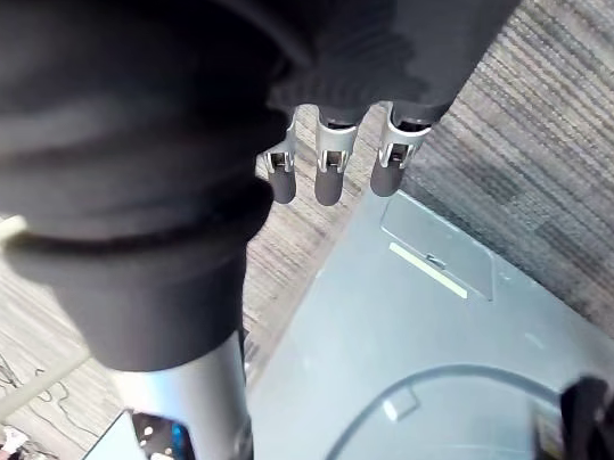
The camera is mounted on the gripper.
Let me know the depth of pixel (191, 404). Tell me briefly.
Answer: Relative to the camera, pixel (191, 404) sits at a depth of 0.068 meters.
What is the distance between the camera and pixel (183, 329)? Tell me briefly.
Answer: Relative to the camera, pixel (183, 329) sits at a depth of 0.060 meters.
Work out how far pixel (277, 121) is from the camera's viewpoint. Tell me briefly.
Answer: Relative to the camera, pixel (277, 121) sits at a depth of 0.066 meters.
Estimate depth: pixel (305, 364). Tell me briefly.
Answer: Pixel (305, 364) has a depth from the camera of 0.239 meters.
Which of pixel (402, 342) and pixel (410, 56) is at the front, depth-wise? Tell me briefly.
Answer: Comparing how far pixel (402, 342) and pixel (410, 56) are from the camera, the nearer is pixel (410, 56).
